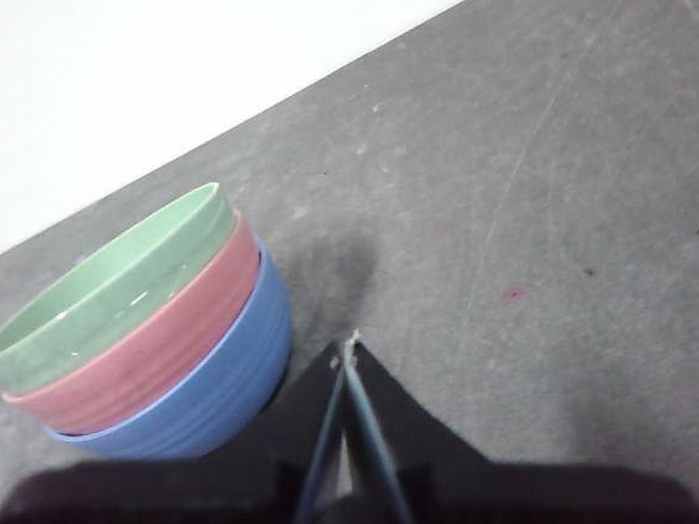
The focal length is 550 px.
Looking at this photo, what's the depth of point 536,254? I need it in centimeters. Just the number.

29.7

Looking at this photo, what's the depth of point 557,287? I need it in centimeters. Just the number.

27.4

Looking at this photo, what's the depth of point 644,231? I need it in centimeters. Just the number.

27.2

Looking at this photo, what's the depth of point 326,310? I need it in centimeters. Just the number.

35.9

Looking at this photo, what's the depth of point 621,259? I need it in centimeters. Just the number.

26.7

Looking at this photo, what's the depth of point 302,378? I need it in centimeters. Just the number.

10.8

